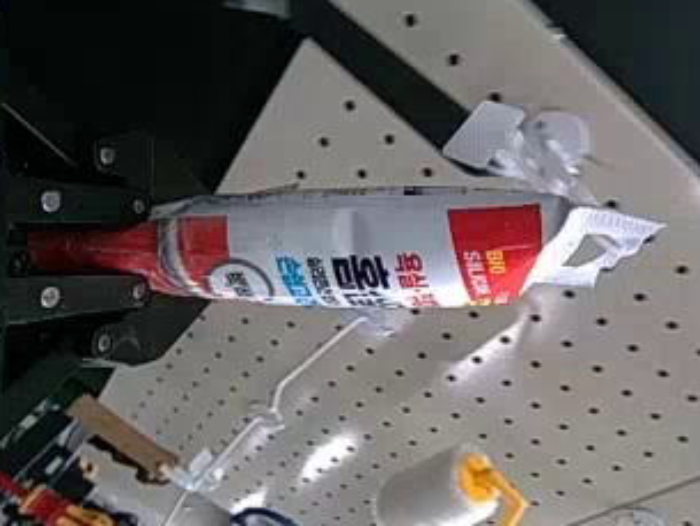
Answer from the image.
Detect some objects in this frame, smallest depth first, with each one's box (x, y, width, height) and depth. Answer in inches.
- white paint roller: [374, 443, 154, 83], 10.9 in
- clear plastic hook: [353, 308, 44, 30], 14.1 in
- clear plastic hook: [248, 400, 39, 32], 17.9 in

